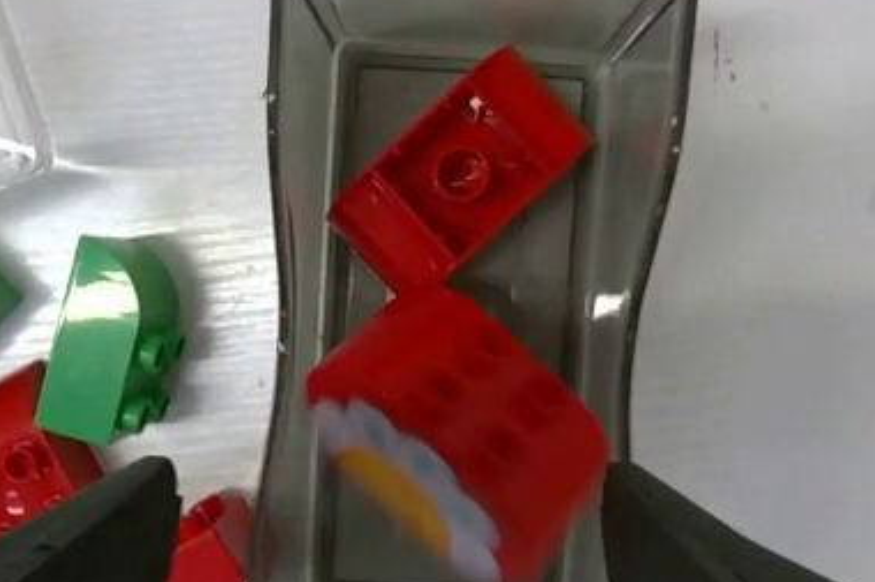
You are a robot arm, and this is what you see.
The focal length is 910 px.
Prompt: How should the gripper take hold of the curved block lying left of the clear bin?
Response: by its two flat sides, gently

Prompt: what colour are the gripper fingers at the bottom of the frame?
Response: black or dark grey

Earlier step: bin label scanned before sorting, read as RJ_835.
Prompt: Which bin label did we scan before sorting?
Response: RJ_835

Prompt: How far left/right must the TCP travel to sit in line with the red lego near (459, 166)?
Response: 1.4 centimetres right

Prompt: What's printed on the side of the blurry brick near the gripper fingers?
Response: It has a white or pale shape with light blue spots and a yellow-orange patch.

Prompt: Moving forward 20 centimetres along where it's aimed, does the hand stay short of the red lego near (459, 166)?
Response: no

